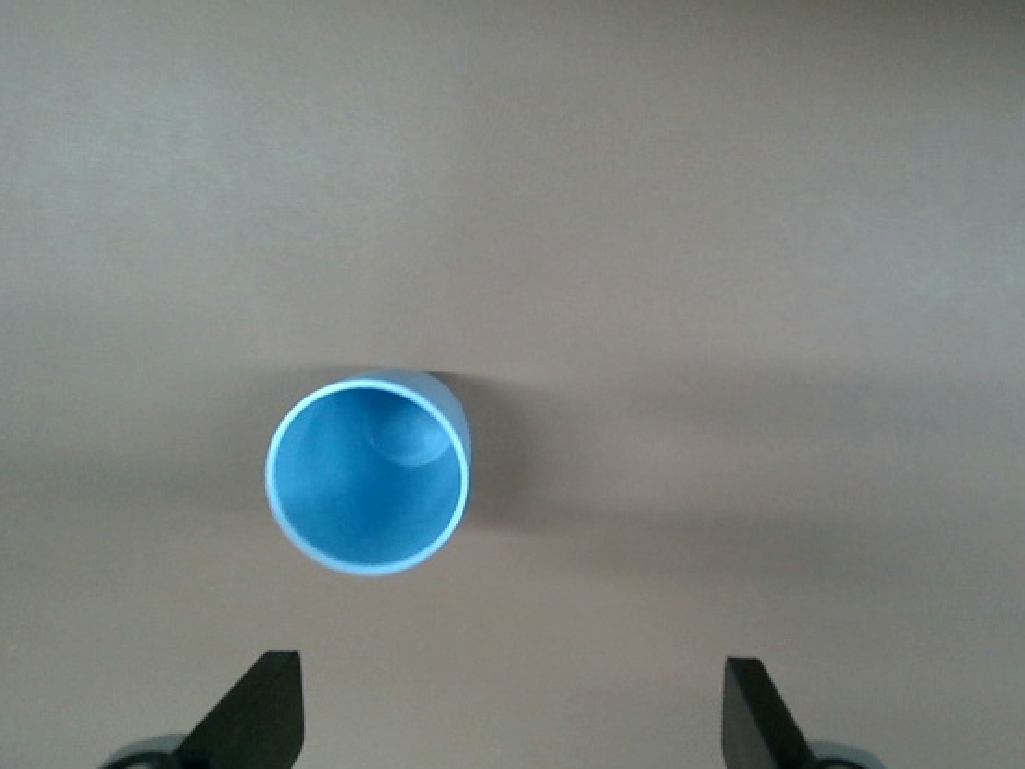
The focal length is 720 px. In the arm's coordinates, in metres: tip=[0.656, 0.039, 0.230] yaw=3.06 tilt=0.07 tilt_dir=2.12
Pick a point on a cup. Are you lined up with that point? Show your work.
Cup: pixel (369, 475)
Going straight down, the gripper lands at: (525, 450)
Offset right in the image ≈ -0.079 m
Offset up in the image ≈ -0.006 m
Image right, in the arm's axes = (cos(yaw), sin(yaw)) = (cos(3.06), sin(3.06)) = (-0.997, 0.082)
Image up, in the arm's axes = (-sin(yaw), cos(yaw)) = (-0.082, -0.997)
Move = offset right × image right + offset up × image up = -0.079 × (-0.997, 0.082) + (-0.006) × (-0.082, -0.997) = (0.079, 0.000) m
Goal = tip + move = (0.656, 0.039) + (0.079, 0.000) = (0.735, 0.039) m
Distance to move = √(0.079² + 0.000²) = 0.079 m
Lined up (within 0.02 m)? 0.079 ≥ 0.02, so no
